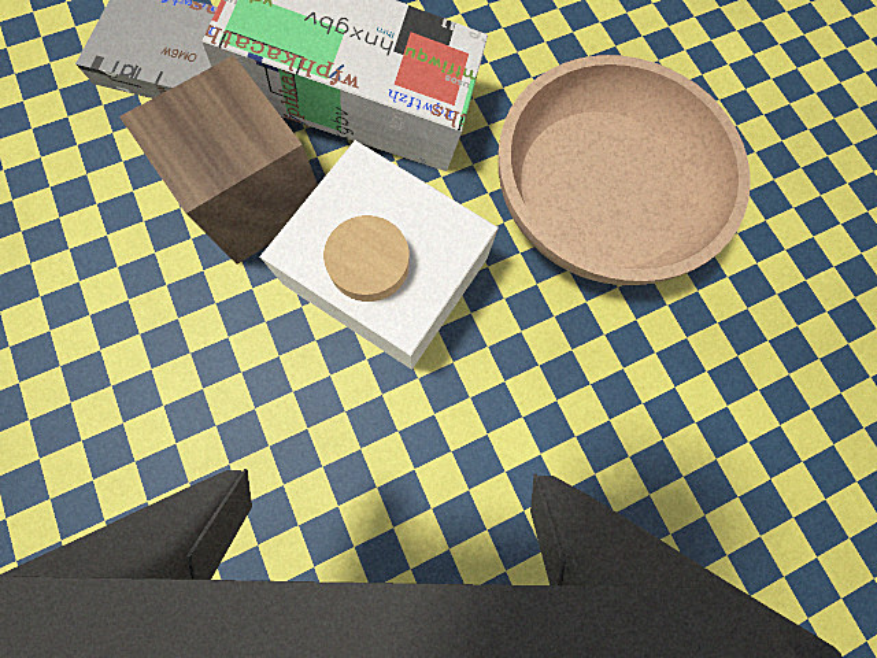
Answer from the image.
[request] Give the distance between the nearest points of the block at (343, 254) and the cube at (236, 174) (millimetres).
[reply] ~6 mm.
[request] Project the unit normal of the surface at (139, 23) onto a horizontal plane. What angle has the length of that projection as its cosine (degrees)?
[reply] ~90°.
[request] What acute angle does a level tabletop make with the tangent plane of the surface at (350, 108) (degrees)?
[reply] ~90°.
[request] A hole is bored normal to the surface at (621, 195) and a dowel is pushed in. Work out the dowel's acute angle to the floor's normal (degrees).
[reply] ~0°.
